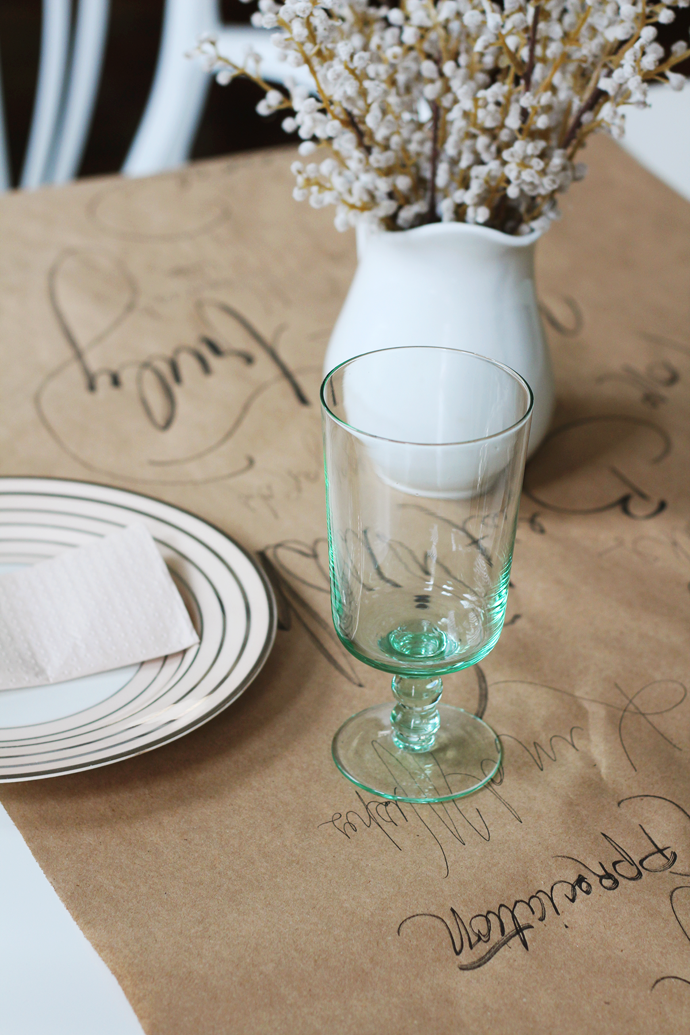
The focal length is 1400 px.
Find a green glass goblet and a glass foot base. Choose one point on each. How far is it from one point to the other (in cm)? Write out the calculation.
Green glass goblet: at (420, 552), depth ≈ 55.9 cm
Glass foot base: at (418, 768), depth ≈ 56.6 cm
Offset in the image plane ≈ 8.8 cm
Depth offset = 56.6 − 55.9 = 0.7 cm
Distance = √(offset in the image plane² + depth offset²) = √(8.8² + 0.7²) = 8.8 cm
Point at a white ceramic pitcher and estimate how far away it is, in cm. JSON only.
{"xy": [448, 301], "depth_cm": 66.4}
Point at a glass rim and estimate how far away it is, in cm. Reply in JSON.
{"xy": [428, 444], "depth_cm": 47.9}
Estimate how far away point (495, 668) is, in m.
0.61
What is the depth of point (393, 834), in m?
0.54
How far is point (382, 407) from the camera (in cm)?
66.0
